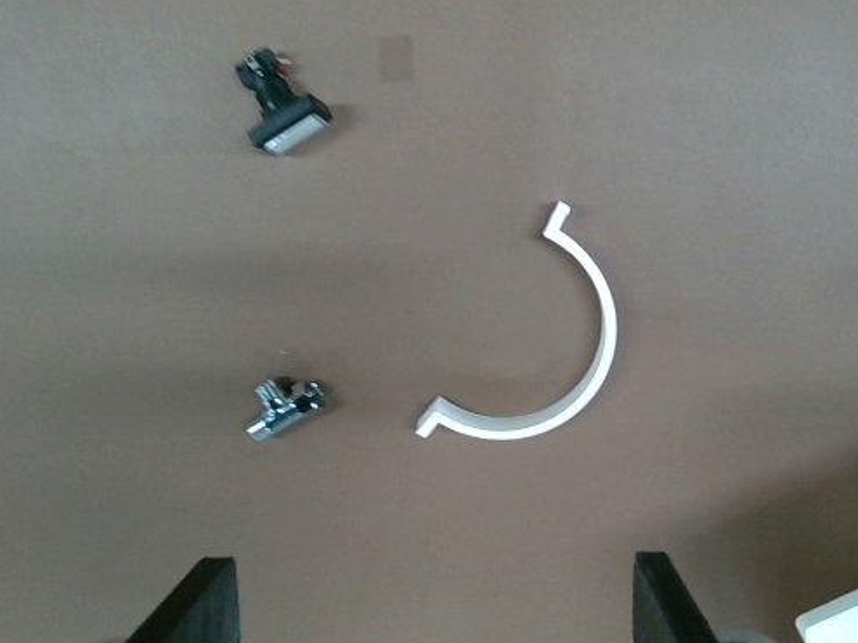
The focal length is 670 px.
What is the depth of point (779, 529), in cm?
51.2
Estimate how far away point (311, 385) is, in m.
0.497
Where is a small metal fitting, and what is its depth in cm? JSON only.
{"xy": [290, 402], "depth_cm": 48.7}
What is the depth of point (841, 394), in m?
0.489
